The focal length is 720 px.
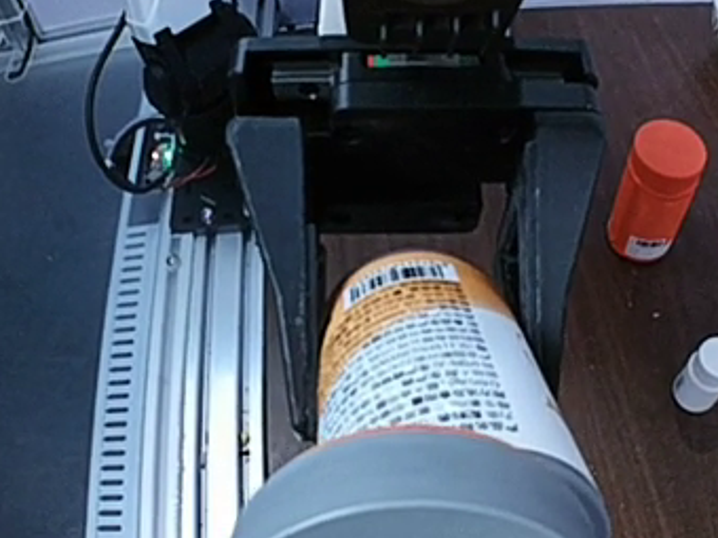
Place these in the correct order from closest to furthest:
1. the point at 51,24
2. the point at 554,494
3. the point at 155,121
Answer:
the point at 554,494 → the point at 155,121 → the point at 51,24

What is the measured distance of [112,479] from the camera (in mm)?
468

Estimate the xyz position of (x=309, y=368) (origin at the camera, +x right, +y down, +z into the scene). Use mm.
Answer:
(-12, 23, 168)

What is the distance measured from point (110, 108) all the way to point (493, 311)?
0.61 metres

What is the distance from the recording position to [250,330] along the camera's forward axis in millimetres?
526

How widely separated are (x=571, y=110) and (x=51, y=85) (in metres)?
0.67

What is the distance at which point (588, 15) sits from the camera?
683 mm

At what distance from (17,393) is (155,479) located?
0.14 m

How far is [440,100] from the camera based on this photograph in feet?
0.57

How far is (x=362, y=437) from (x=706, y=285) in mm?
498

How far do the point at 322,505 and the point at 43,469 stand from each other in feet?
1.57

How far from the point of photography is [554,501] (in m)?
0.07

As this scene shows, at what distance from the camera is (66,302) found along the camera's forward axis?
550 millimetres

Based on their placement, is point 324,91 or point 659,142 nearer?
point 324,91

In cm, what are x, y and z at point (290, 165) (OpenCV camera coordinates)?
(-1.7, -2.5, 17.1)

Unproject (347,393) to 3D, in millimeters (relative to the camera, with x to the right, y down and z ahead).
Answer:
(-2, 22, 123)

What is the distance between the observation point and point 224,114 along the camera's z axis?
1.845ft

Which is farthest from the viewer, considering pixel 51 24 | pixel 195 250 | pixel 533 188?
pixel 51 24

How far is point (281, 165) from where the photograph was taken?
0.562ft

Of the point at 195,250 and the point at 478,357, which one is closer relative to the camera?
the point at 478,357

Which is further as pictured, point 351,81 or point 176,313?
point 176,313

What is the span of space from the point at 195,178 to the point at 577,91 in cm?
46.3

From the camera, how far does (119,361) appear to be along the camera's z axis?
1.699 ft
